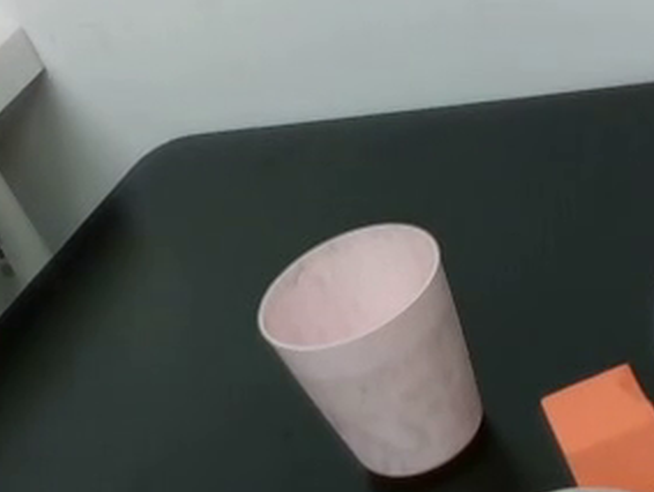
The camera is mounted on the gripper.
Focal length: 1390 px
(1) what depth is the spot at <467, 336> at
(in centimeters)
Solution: 61.2
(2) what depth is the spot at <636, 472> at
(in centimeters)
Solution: 47.9
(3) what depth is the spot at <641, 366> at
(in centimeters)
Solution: 55.2
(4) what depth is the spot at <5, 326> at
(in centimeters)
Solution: 79.7
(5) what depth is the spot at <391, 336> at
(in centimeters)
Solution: 49.7
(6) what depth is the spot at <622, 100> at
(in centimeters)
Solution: 72.0
